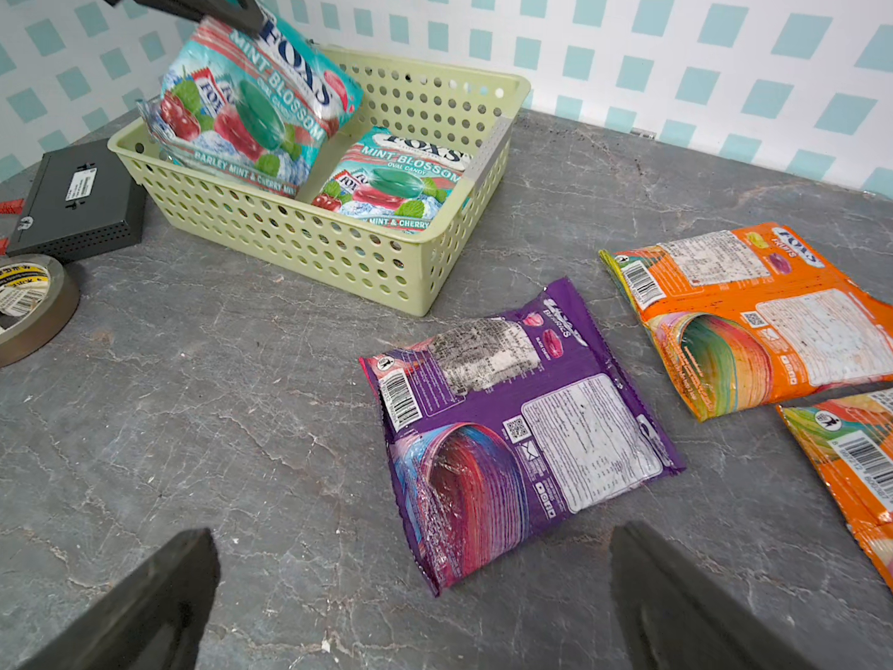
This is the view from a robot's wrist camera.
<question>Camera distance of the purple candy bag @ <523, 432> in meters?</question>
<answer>0.24</answer>
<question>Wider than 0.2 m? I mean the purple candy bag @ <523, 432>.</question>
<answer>no</answer>
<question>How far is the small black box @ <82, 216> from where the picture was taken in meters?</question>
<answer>0.39</answer>
